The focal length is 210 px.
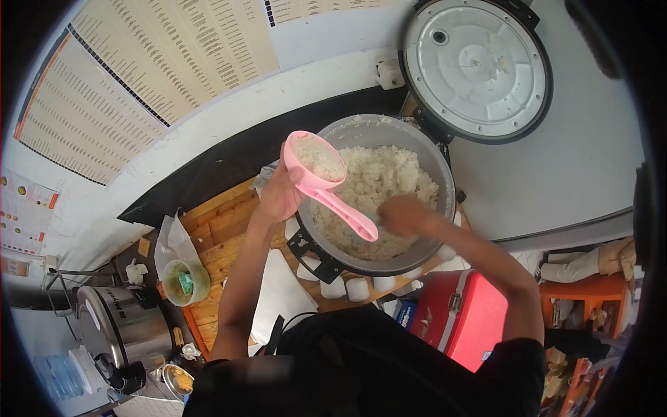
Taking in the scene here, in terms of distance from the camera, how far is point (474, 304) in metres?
0.433

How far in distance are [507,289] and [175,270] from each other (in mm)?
978

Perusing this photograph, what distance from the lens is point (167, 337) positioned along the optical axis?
0.567 m

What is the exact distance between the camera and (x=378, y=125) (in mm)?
473

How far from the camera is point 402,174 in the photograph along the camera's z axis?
1.690ft

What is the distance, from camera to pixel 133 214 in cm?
56.4

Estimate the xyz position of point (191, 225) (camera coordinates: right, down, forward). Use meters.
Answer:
(-0.551, 0.040, 0.752)

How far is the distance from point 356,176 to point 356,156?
58 millimetres

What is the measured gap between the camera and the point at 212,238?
2.403 ft

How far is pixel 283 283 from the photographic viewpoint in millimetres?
678

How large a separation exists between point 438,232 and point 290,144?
0.921ft

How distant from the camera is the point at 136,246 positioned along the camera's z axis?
0.711m

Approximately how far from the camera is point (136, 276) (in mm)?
641

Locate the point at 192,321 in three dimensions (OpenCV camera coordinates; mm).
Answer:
(-554, 442, 679)

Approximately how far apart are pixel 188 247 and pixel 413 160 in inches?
33.01

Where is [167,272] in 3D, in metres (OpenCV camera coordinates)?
(-0.586, 0.212, 0.612)

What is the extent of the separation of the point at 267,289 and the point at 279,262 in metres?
0.100

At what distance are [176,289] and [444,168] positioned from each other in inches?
39.19
